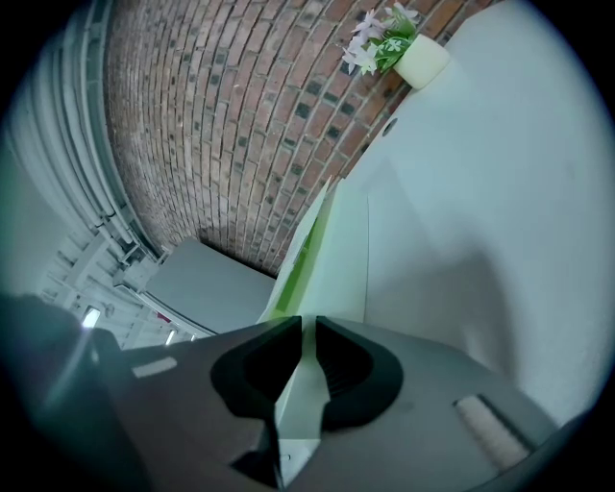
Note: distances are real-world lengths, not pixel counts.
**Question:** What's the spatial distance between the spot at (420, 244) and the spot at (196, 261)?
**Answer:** 111.7 centimeters.

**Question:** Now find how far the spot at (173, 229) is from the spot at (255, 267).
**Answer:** 84.8 centimeters.

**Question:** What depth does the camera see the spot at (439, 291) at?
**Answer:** 7.3 centimeters.

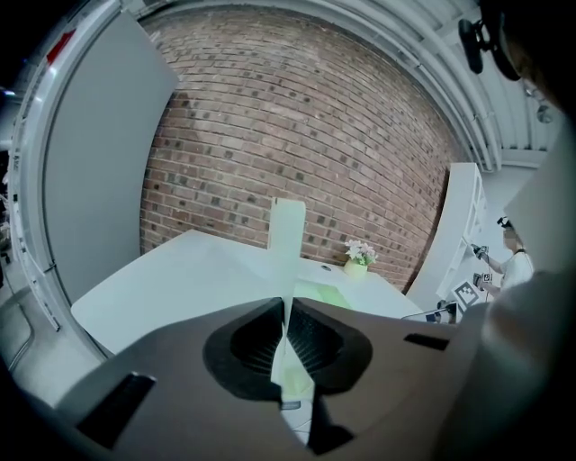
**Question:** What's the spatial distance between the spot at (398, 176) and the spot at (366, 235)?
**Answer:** 45.6 centimeters.

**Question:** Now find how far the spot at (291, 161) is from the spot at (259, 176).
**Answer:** 16.9 centimeters.

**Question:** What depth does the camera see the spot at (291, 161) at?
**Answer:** 61.4 centimeters.

